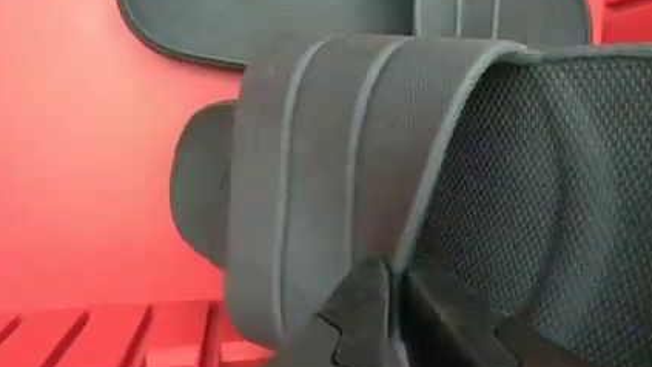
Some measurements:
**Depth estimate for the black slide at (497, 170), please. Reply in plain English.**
Looks like 11.0 centimetres.

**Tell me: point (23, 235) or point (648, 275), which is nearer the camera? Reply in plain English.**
point (648, 275)

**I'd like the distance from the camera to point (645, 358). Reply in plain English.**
About 9.1 centimetres from the camera.

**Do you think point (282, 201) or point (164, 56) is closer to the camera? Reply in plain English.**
Pretty sure it's point (282, 201).

